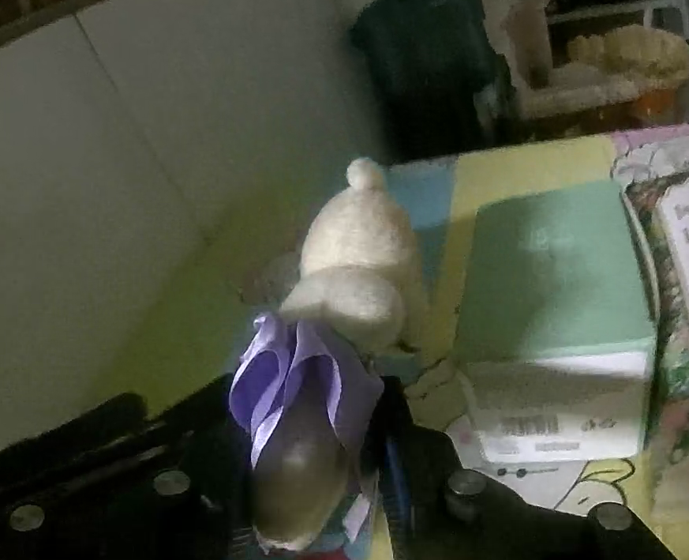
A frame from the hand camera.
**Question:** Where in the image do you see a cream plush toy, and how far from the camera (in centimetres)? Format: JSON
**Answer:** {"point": [358, 261], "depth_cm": 12.4}

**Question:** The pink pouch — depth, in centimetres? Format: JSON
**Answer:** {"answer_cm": null}

